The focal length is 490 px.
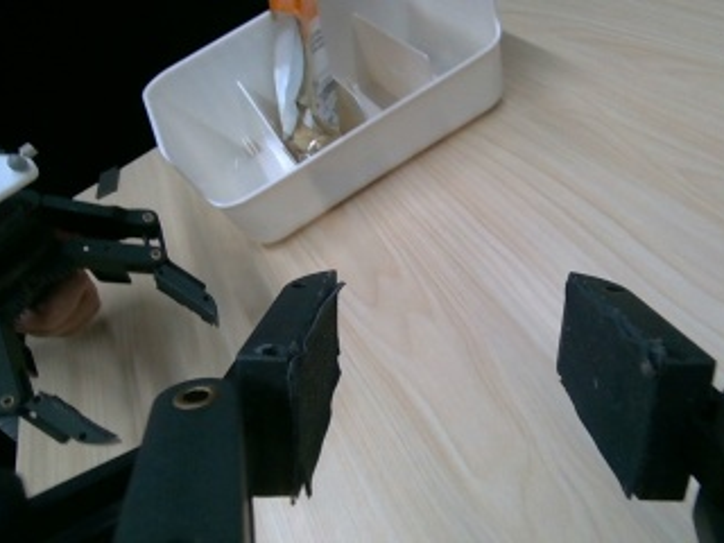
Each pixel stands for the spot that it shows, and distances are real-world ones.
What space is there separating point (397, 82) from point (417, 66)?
4.8cm

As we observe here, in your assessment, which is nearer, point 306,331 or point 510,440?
point 306,331

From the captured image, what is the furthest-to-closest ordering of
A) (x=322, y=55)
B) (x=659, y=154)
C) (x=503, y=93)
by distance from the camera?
(x=503, y=93)
(x=322, y=55)
(x=659, y=154)

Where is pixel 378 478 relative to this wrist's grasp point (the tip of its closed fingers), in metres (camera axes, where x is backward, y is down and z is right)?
(-0.112, 0.088, -0.010)

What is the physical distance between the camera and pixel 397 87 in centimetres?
38.8

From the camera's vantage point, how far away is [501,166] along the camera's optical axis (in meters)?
0.313

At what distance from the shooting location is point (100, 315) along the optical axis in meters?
0.385

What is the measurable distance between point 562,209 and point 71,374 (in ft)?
1.129

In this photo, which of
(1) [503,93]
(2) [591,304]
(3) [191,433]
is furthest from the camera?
(1) [503,93]

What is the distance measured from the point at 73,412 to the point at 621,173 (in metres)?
0.311

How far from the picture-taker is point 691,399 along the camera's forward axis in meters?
0.066

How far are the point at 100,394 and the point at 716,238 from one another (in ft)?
1.215

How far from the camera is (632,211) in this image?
0.828 feet

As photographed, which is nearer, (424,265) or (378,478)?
(378,478)

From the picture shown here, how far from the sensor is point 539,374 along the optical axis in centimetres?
22.1

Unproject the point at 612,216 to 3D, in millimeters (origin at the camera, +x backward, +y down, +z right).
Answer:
(-256, -30, 136)

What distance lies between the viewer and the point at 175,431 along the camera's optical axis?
6.3cm

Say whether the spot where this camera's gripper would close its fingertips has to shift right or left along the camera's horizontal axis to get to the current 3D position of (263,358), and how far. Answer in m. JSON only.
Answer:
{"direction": "left", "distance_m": 0.032}

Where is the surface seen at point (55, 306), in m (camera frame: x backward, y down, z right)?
(-0.289, 0.020, -0.171)

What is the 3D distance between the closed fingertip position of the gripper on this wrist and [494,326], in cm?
14.4

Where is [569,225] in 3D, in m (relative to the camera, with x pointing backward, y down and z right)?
(-0.263, -0.026, 0.115)

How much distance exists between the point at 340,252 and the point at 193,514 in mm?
276

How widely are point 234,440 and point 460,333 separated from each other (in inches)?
7.93

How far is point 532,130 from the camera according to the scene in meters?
0.325

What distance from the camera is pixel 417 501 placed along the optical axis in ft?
0.689

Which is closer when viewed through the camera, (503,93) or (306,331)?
(306,331)

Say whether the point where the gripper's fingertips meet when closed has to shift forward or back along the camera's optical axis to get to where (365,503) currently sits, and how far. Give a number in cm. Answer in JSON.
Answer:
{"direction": "forward", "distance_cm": 10.8}
